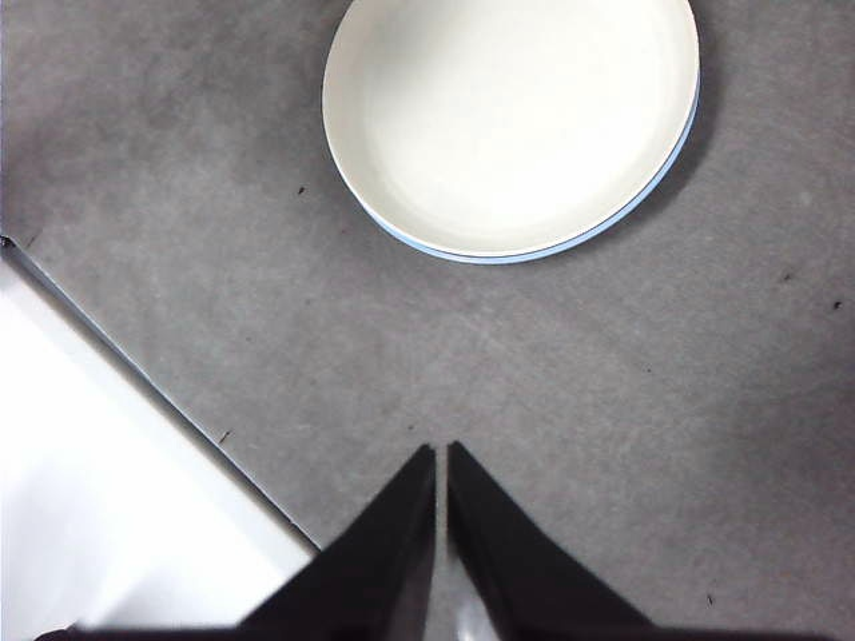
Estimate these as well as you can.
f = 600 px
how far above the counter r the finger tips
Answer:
19.3 centimetres
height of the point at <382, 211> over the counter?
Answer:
2.3 centimetres
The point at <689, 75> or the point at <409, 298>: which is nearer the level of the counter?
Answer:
The point at <409, 298>
